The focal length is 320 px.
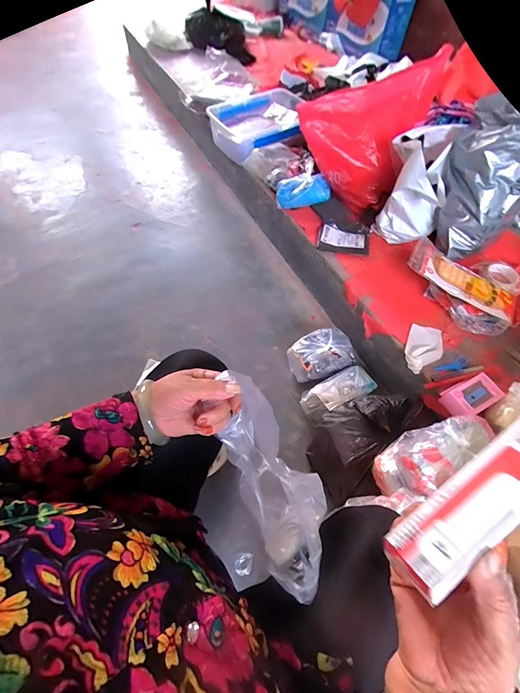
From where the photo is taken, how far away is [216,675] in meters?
0.199

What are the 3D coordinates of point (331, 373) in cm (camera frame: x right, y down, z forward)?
(19.4, 7.3, 87.9)

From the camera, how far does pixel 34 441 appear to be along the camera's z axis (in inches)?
12.86

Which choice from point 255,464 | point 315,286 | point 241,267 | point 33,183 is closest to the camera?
point 255,464

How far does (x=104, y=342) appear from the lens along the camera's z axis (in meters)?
1.001

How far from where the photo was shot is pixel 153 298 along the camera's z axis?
110.2cm

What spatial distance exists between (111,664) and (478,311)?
3.128 feet

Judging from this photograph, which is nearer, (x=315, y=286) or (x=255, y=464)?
(x=255, y=464)

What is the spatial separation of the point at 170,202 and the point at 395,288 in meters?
0.972

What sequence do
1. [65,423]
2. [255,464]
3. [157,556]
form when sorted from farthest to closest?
[255,464], [65,423], [157,556]

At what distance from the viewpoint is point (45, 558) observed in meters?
0.199

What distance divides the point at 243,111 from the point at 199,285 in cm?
70.3

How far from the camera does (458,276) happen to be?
0.842m

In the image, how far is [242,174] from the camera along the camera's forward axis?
1.201 meters

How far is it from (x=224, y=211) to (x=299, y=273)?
0.471 metres

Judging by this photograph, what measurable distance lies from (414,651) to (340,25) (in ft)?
7.883

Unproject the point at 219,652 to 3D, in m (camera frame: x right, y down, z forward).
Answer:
(-0.027, 0.203, 0.215)

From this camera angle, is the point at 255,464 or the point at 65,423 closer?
the point at 65,423

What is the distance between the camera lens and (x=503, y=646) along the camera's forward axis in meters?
0.197

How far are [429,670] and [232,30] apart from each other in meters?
2.222

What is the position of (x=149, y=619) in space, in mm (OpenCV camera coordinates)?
(-68, 169, 200)

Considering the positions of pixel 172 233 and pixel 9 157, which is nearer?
pixel 172 233

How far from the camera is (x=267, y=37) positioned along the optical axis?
5.788 ft
